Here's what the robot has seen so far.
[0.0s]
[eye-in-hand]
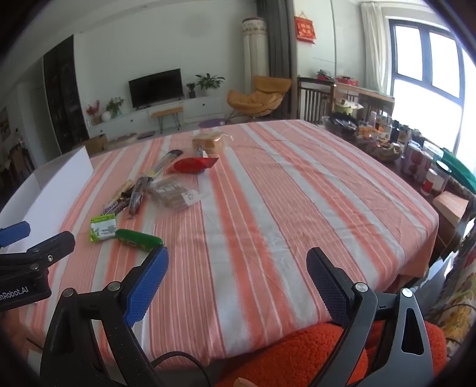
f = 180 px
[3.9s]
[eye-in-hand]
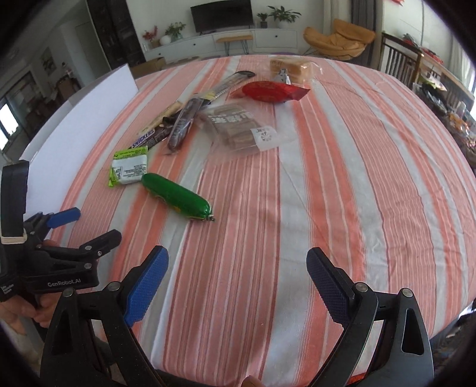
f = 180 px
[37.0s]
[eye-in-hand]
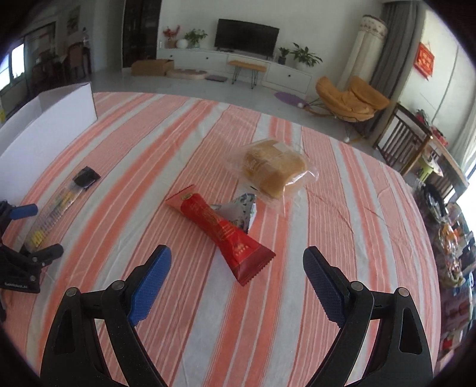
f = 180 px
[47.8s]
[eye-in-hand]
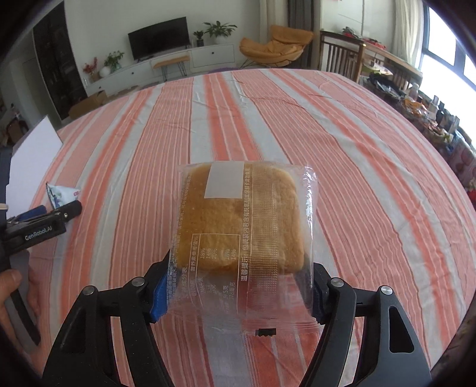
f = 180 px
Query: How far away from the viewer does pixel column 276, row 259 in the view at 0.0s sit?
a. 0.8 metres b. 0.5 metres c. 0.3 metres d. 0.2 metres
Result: d. 0.2 metres
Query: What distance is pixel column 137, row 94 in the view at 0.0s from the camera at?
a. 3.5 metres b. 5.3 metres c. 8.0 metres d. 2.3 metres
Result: d. 2.3 metres
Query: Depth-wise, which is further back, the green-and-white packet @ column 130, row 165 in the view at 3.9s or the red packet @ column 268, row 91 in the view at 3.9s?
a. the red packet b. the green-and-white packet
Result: a. the red packet
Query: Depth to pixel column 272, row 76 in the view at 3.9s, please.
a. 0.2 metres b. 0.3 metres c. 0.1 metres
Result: b. 0.3 metres
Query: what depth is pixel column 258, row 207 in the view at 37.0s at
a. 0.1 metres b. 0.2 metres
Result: b. 0.2 metres
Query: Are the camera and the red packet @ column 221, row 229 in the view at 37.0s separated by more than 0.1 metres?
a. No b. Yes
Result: b. Yes
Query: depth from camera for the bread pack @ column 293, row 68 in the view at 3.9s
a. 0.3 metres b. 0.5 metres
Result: a. 0.3 metres
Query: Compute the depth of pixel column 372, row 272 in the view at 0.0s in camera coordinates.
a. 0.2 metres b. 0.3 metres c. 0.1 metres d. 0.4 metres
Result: a. 0.2 metres
